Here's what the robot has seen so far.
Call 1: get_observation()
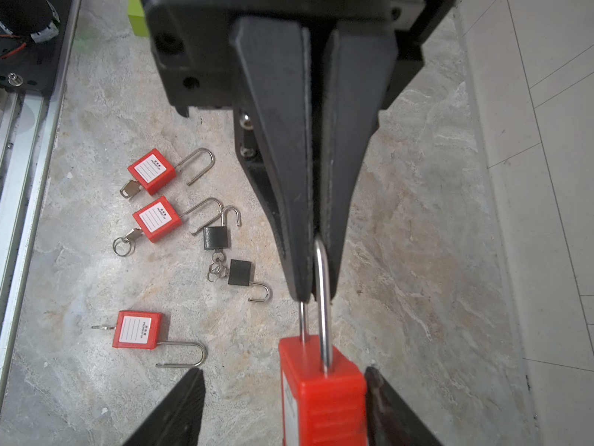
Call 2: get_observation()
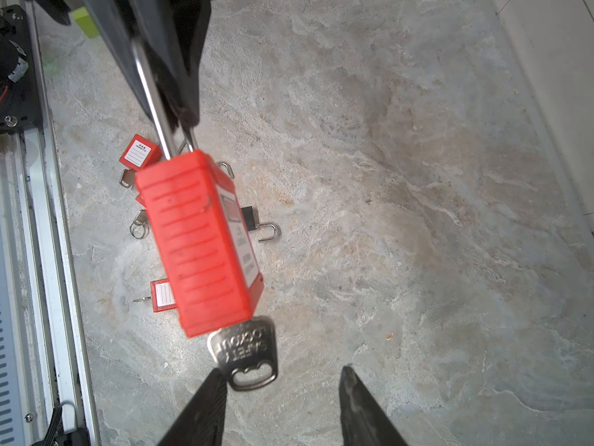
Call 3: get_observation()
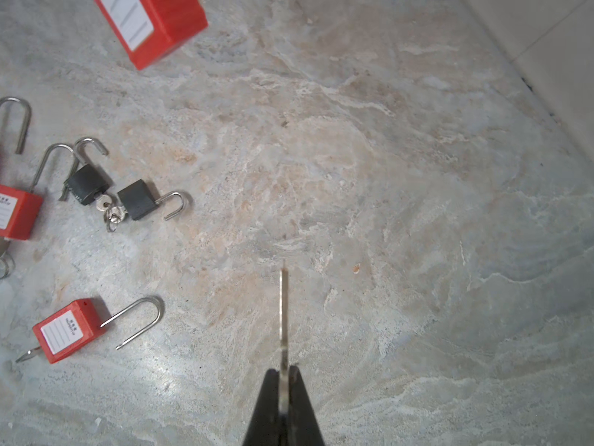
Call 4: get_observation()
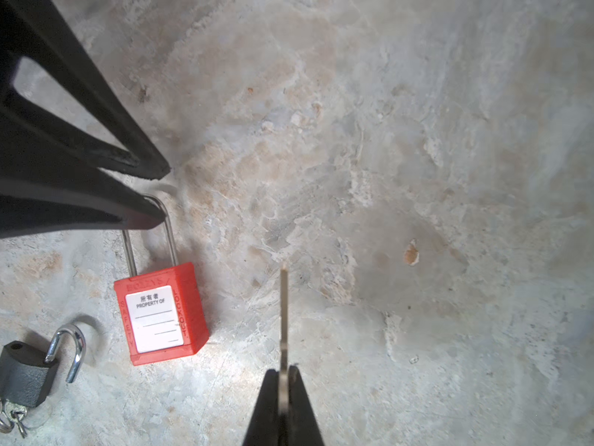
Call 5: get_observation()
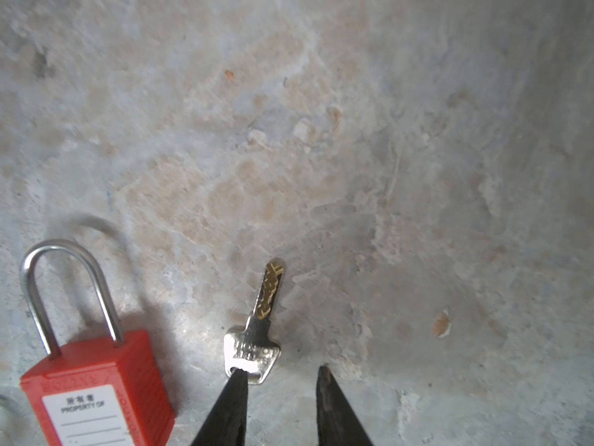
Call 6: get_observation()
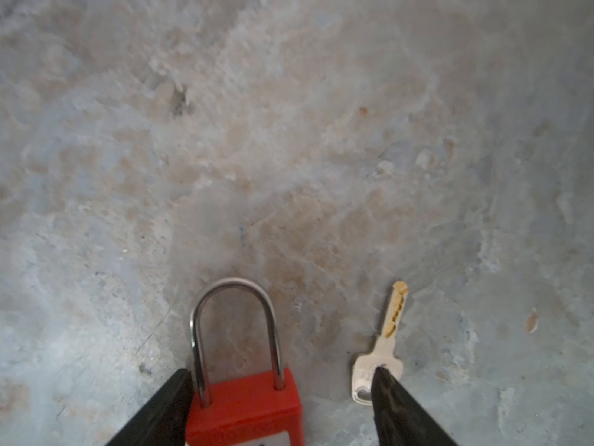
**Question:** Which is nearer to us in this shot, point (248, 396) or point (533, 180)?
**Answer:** Point (248, 396) sits closer.

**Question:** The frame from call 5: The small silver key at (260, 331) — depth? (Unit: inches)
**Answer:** Maybe 4.0 inches.

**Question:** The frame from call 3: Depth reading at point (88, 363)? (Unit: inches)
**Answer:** 9.1 inches.

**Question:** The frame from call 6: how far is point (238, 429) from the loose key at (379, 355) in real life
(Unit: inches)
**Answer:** Around 2.5 inches, point to point.

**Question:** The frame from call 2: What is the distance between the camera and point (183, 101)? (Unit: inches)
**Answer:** I'd say 3.3 inches.

